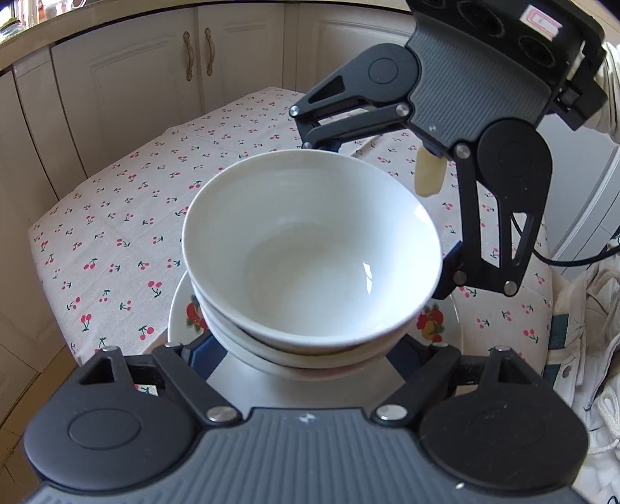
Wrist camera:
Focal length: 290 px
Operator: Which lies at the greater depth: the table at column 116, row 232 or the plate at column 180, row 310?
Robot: the table
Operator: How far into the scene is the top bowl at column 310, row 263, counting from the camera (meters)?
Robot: 0.154 m
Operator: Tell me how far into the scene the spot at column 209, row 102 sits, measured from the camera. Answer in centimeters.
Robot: 71.5 cm
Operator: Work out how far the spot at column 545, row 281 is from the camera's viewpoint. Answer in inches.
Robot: 9.5 in
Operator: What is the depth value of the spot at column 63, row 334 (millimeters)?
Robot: 187 mm
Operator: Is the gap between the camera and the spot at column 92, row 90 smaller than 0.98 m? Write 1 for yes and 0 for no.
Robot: 1
